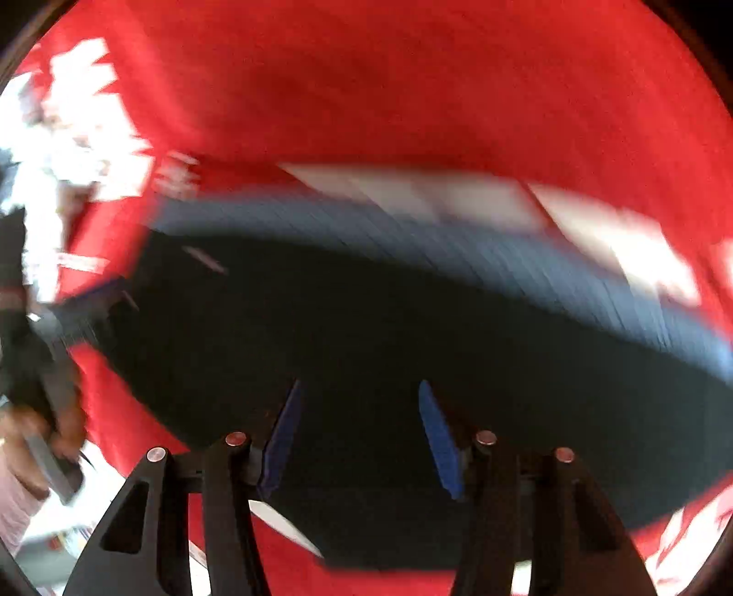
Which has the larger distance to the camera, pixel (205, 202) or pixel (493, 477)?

Pixel (205, 202)

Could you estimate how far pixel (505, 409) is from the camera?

Approximately 14.5 cm

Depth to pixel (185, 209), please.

Approximately 22.6 cm

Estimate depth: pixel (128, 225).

Approximately 25.2 cm

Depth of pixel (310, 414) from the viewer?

Approximately 16.8 cm

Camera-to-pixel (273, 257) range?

Approximately 19.5 cm

